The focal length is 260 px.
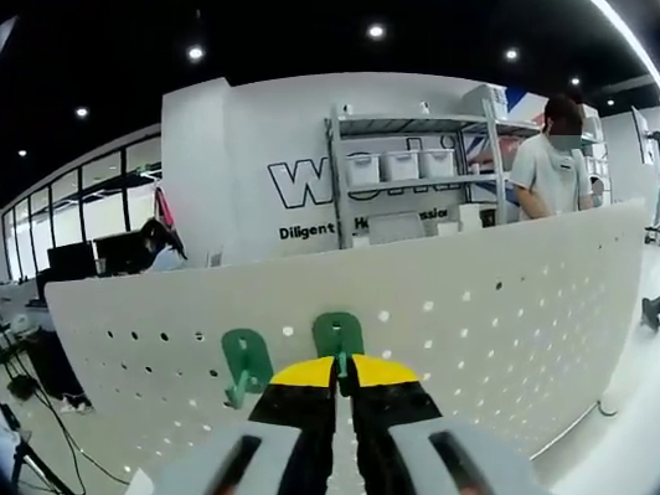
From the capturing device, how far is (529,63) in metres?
2.086

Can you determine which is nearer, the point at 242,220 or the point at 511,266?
the point at 511,266

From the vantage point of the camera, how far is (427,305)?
0.137 metres

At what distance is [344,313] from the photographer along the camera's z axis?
132 mm

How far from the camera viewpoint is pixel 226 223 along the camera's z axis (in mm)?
2246

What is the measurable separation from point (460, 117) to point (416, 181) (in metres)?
0.838

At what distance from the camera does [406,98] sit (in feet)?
8.026

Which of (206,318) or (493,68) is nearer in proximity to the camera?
(206,318)

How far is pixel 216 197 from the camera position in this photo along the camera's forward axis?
219.8 centimetres

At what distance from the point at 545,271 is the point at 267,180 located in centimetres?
253.4

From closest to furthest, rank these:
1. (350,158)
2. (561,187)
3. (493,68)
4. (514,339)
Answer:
(514,339), (561,187), (350,158), (493,68)

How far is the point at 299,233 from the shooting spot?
256.9 centimetres

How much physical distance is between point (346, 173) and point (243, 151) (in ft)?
3.741

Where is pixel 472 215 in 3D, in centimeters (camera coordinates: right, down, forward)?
(132.5, -28.9, 218.3)

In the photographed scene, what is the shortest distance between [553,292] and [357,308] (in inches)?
6.33

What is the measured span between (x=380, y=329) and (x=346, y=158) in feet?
6.495

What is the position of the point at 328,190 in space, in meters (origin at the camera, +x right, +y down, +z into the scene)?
(-0.020, -0.557, 2.527)

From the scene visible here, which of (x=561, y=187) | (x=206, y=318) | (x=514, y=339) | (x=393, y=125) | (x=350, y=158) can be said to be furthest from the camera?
(x=393, y=125)

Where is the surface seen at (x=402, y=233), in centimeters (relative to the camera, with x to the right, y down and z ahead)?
(57.7, -10.6, 203.4)

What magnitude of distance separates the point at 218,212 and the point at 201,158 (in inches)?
21.58

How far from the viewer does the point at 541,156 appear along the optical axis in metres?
1.006

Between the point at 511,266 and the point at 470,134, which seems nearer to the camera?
the point at 511,266

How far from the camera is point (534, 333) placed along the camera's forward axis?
151 mm
